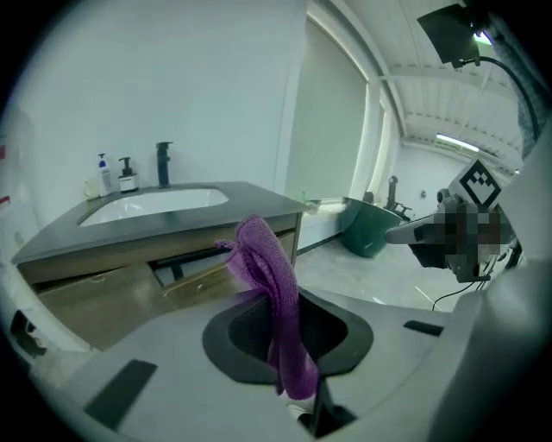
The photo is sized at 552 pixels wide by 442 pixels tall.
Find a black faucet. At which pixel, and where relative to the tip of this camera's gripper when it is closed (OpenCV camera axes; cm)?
(163, 162), offset (-47.9, -29.2, 28.7)

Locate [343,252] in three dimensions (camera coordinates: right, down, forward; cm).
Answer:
(81.8, 39.9, 156.1)

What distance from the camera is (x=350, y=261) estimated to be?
1411mm

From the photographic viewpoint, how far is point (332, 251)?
154.6 cm

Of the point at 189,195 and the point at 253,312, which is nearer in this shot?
the point at 253,312

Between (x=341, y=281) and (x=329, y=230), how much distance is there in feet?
2.239

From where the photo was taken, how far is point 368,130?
157.2 centimetres

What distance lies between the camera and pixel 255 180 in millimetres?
780

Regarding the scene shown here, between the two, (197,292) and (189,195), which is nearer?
(197,292)

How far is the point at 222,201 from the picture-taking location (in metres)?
0.376

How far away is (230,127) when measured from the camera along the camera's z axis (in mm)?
563

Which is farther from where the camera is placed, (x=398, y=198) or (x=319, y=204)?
(x=398, y=198)

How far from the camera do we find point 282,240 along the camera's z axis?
0.395m

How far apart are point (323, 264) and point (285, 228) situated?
1130 mm

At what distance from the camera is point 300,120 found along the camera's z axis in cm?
92.0

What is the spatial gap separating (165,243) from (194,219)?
0.074 metres

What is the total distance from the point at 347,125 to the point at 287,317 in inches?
76.14

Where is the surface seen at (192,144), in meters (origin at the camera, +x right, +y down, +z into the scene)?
(-0.411, -0.364, 0.496)
